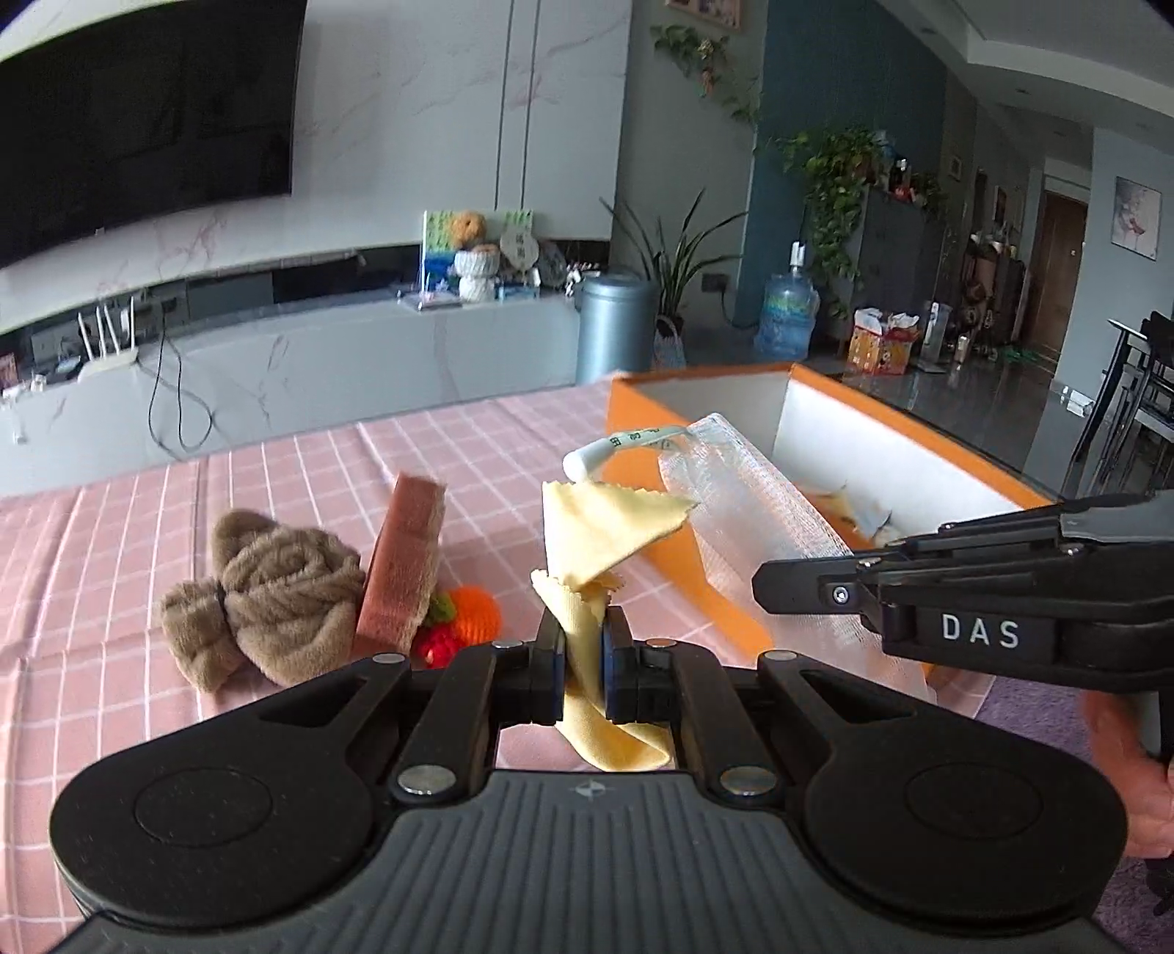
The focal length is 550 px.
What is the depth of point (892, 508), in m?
0.426
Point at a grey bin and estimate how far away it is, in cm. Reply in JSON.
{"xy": [617, 306], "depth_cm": 157.7}
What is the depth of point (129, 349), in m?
1.110
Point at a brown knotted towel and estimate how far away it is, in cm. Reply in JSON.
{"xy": [279, 604], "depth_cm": 25.7}
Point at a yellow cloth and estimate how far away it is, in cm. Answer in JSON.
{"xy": [596, 525], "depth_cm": 14.9}
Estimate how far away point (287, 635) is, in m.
0.251
